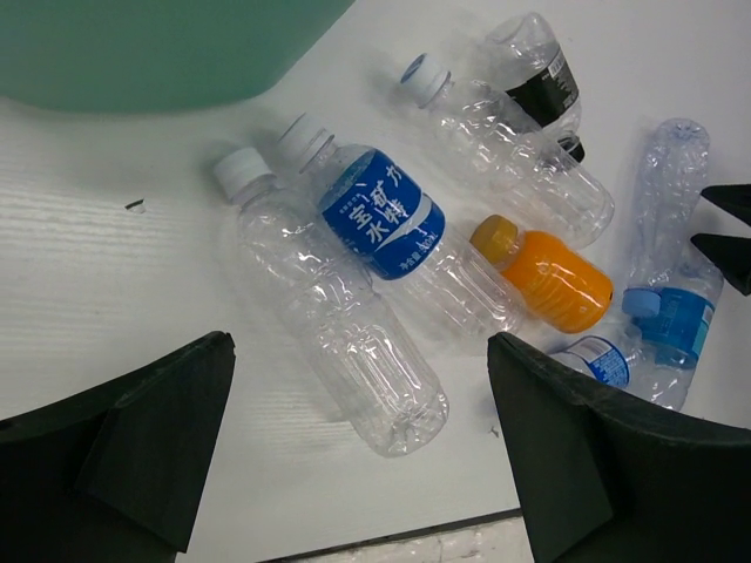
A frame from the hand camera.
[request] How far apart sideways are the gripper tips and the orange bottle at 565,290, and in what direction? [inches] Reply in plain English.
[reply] The horizontal offset in the image from the tool tip to the orange bottle at 565,290 is 6 in to the right.
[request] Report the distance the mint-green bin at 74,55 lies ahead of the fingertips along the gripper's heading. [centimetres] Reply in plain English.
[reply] The fingertips would draw level with the mint-green bin at 74,55 after a forward move of 12 cm.
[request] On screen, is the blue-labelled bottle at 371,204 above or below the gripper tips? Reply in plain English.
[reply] The blue-labelled bottle at 371,204 appears above the gripper tips in the image.
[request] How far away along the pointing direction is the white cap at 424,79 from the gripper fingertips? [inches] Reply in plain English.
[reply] For the fingertips to be even with the white cap at 424,79, the arm must advance 9 in.
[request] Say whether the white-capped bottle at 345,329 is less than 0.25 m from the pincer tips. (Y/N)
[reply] Y.
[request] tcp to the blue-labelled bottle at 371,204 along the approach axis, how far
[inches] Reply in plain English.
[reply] The approach-axis offset between the TCP and the blue-labelled bottle at 371,204 is 5 in.
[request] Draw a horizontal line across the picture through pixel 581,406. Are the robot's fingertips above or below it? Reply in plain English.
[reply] In the picture, the robot's fingertips are above pixel 581,406.
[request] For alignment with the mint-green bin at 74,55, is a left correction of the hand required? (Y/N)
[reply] Y.
